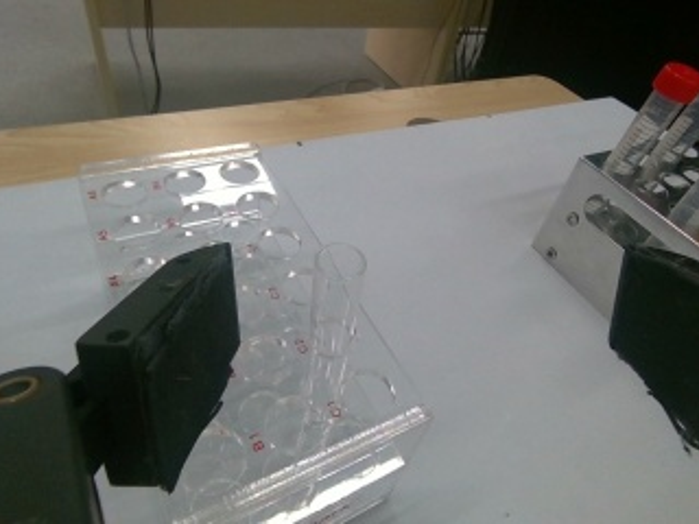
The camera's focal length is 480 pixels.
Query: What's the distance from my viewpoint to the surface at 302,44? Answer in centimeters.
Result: 228.7
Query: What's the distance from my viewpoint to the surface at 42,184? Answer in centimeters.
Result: 29.9
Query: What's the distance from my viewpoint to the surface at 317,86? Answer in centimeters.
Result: 200.0
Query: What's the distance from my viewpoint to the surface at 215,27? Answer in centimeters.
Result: 140.0
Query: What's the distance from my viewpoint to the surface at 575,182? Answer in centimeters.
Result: 27.8
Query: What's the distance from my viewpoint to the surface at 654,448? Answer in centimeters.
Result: 22.4
